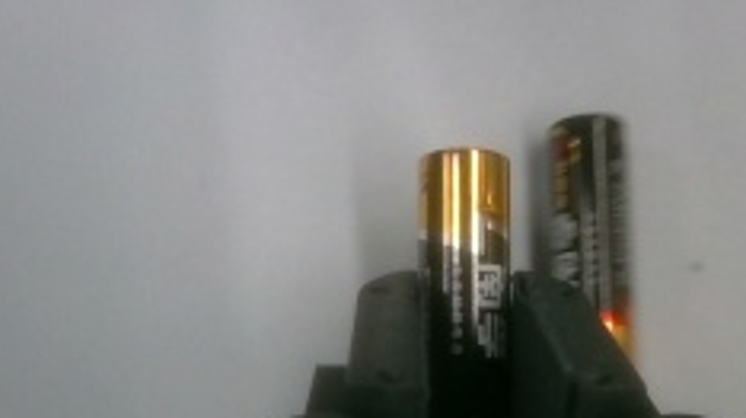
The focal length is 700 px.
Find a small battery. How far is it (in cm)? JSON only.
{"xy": [463, 173], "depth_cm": 9.2}
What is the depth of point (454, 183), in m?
0.092
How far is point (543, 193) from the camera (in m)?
0.129
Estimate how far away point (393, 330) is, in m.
0.084
